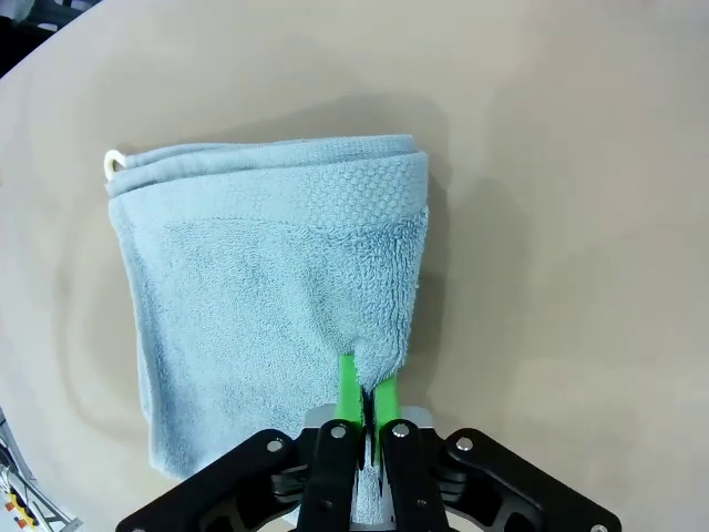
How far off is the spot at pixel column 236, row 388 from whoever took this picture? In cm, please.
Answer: 18.0
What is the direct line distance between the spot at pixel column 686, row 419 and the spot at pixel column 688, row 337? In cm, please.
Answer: 4.3
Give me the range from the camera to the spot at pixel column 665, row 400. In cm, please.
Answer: 13.2
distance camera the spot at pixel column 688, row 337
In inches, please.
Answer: 4.8
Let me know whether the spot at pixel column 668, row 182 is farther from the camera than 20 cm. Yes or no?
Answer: No
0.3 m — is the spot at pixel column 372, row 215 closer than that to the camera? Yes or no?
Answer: Yes
